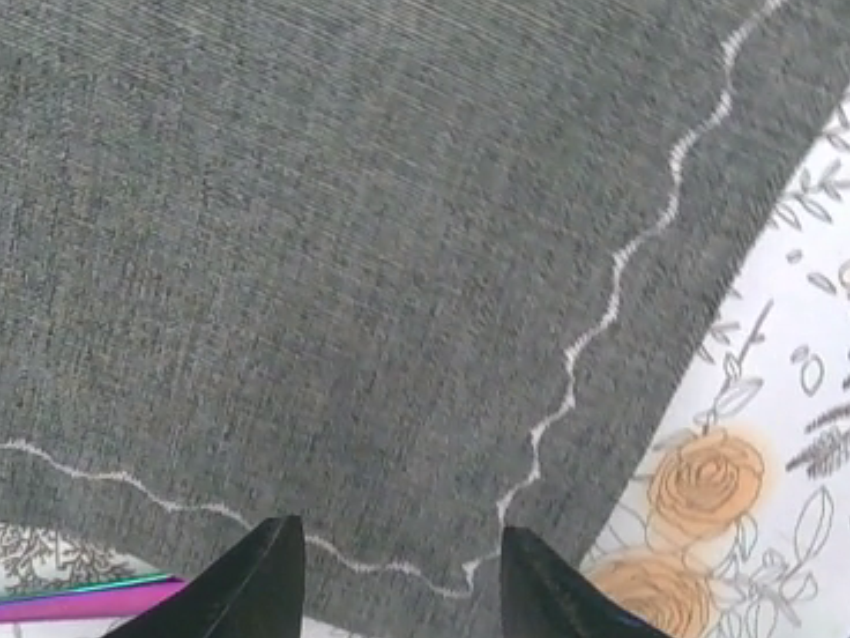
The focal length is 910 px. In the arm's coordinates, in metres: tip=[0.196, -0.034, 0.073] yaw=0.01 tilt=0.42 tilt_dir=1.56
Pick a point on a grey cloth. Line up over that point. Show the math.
Grey cloth: pixel (218, 188)
Going straight down, the gripper lands at: (400, 397)
Offset right in the image ≈ -0.037 m
Offset up in the image ≈ 0.046 m
Image right, in the arm's axes = (cos(yaw), sin(yaw)) = (cos(0.01), sin(0.01)) = (1.000, 0.010)
Image up, in the arm's axes = (-sin(yaw), cos(yaw)) = (-0.010, 1.000)
Move = offset right · image right + offset up · image up = -0.037 · (1.000, 0.010) + 0.046 · (-0.010, 1.000) = (-0.037, 0.046) m
Goal = tip + move = (0.196, -0.034) + (-0.037, 0.046) = (0.159, 0.012) m
Distance to move = √((-0.037)² + 0.046²) = 0.059 m
Lined up already (within 0.02 m)? 0.059 ≥ 0.02, so no
